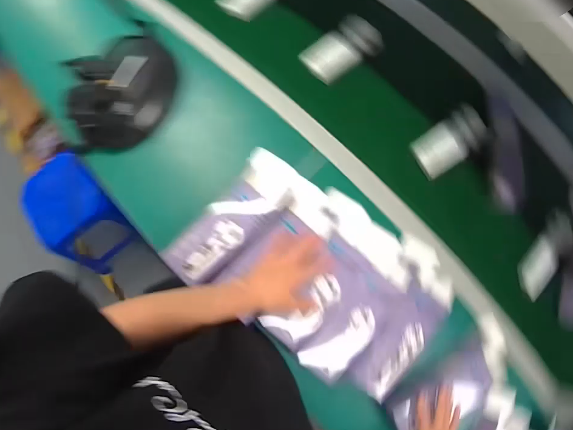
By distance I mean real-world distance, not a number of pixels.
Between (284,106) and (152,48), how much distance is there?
321 mm

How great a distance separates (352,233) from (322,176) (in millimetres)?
125

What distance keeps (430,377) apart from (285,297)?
298 mm

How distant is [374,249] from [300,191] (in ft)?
0.547

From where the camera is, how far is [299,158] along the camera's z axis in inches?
27.31

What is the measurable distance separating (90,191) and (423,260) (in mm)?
999

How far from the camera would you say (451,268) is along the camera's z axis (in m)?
0.644

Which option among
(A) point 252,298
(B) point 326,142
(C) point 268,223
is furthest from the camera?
(B) point 326,142

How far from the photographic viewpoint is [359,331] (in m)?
0.590

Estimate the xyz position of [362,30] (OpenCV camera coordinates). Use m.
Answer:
(0.177, -0.372, 0.703)

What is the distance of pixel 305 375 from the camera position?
0.578 meters

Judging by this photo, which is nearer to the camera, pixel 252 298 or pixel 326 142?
pixel 252 298

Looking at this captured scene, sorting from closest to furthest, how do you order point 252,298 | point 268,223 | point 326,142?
point 252,298 → point 268,223 → point 326,142

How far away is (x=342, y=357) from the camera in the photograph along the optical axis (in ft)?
1.906

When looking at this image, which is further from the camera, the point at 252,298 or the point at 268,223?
the point at 268,223

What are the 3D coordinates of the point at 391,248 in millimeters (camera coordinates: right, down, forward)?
(194, 61, 662)

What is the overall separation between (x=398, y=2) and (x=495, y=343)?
78.4 centimetres

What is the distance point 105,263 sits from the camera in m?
1.383

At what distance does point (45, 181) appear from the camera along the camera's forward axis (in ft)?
3.426

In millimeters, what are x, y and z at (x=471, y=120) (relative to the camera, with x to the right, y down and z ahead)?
(397, -179, 696)

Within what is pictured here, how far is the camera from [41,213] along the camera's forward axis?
1029mm

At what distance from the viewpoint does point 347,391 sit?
0.581 metres
